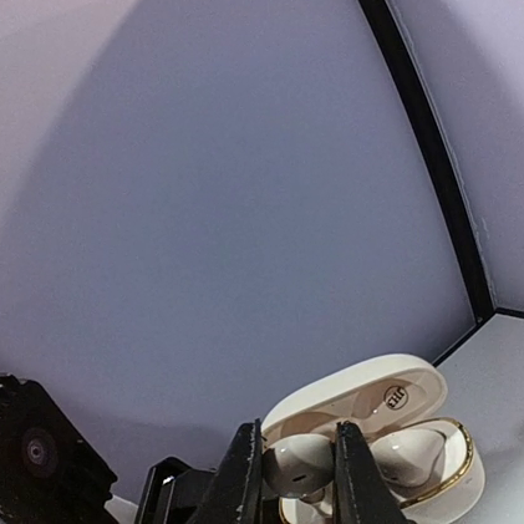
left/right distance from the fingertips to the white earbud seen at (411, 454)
right: 1.3 in
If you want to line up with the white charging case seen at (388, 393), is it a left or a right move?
right
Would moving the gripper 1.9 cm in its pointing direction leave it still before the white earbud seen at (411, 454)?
no
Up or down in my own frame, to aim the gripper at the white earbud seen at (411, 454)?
down
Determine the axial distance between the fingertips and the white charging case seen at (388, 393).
0.8 in
